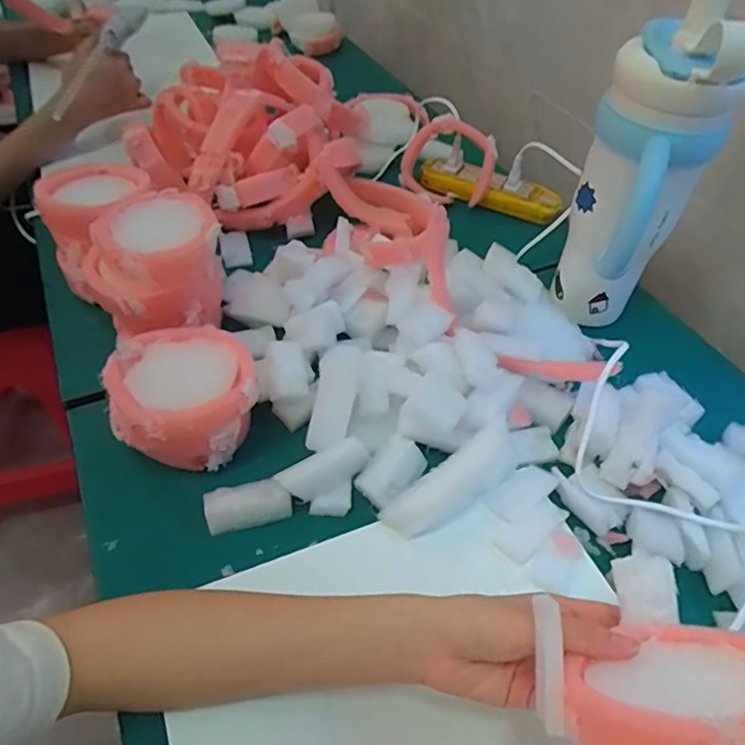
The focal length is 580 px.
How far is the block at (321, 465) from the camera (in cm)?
43.5
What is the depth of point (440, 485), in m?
0.424
